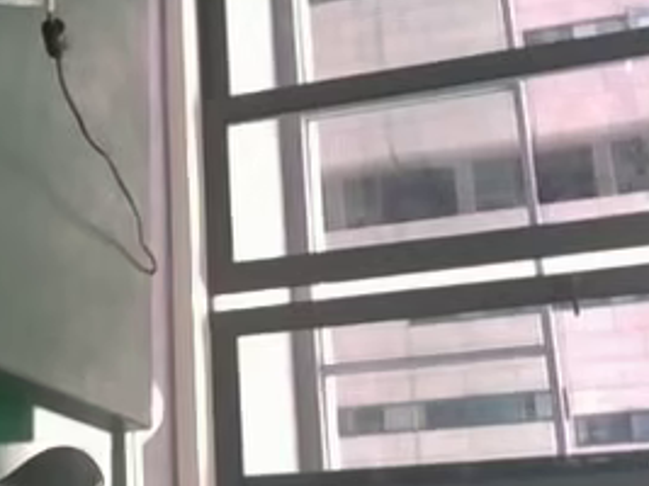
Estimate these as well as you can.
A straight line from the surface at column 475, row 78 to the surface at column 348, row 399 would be 89 cm long.
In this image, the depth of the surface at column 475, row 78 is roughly 276 cm.
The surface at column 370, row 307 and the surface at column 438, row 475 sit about 45 cm from each other.
